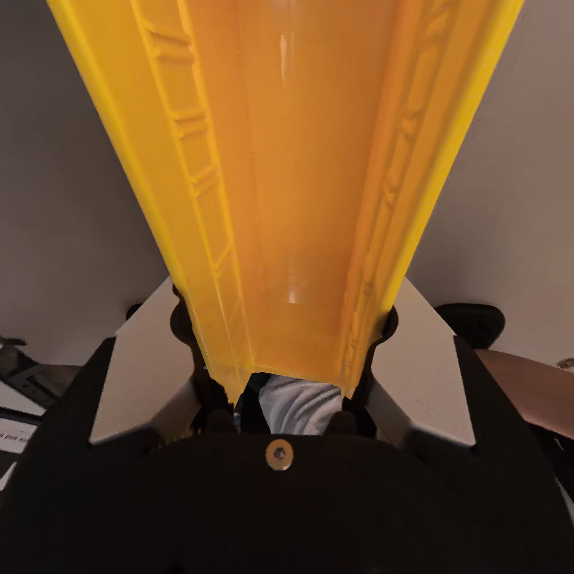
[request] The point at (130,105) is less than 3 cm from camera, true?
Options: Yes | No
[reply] No
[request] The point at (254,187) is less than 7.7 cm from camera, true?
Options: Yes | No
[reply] No
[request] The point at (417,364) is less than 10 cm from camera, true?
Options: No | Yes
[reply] Yes
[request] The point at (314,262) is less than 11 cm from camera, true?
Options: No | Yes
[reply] No
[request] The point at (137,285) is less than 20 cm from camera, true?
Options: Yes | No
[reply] No
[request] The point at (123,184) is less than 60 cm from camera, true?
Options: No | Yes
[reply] Yes
